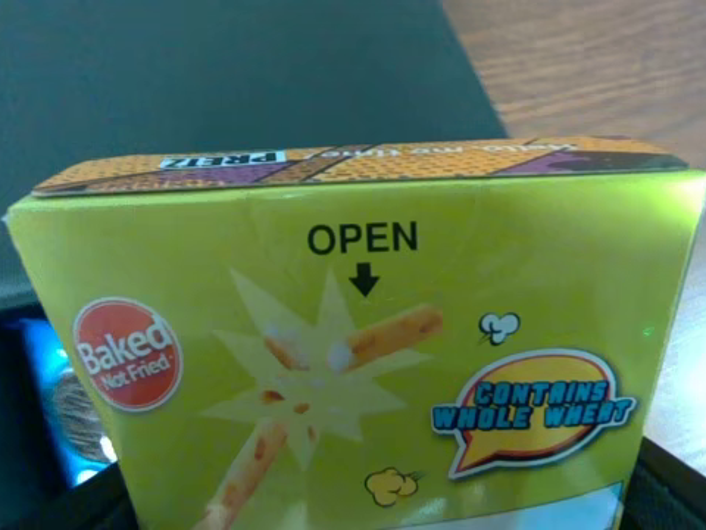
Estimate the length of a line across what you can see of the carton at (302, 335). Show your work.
Physical size ≈ 7.3 cm
Endpoints: (62, 338), (668, 331)
Size in pixels = √((668 - 62)² + (338 - 331)²) = 606 px
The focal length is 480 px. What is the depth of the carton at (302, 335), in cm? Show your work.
Distance = focal length · physical size / size in pixels = 480 · 7.3 / 606 = 5.8 cm
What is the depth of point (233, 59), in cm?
17.5
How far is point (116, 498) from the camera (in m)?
0.062
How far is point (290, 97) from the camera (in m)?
0.172
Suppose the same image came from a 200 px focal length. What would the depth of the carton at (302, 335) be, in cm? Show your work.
Distance = focal length · physical size / size in pixels = 200 · 7.3 / 606 = 2.4 cm
